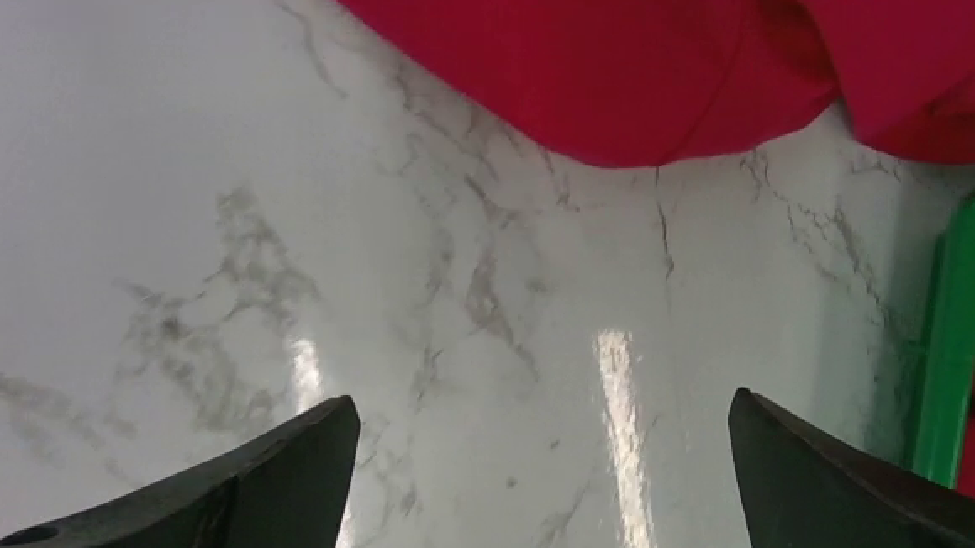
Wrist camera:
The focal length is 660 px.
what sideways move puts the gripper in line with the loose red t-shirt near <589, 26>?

To be in line with the loose red t-shirt near <589, 26>, the fingertips should slide 0.6 inches right.

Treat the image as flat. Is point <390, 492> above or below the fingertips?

Point <390, 492> appears below the fingertips in the image.

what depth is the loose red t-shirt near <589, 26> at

The picture puts the loose red t-shirt near <589, 26> at a depth of 8.3 inches.

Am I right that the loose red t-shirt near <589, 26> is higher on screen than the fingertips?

Yes.

